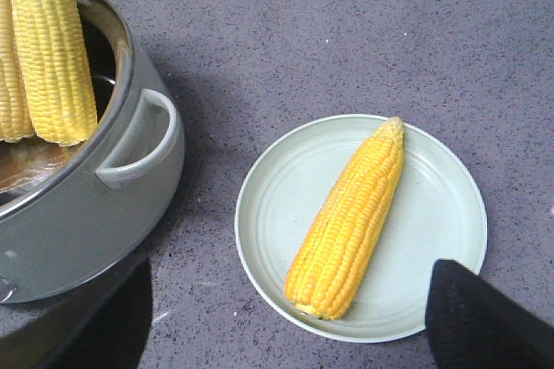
side offset from the fingertips to the bright yellow husked corn cob located at (331, 261) = 2.9 centimeters to the right
forward gap from the jaw tips along the gripper's axis to the bright yellow husked corn cob located at (331, 261) = 18.2 centimeters
the white plate located at (437, 218) horizontal side vs hand = right
the white plate located at (437, 218) depth estimate = 37.4 centimeters
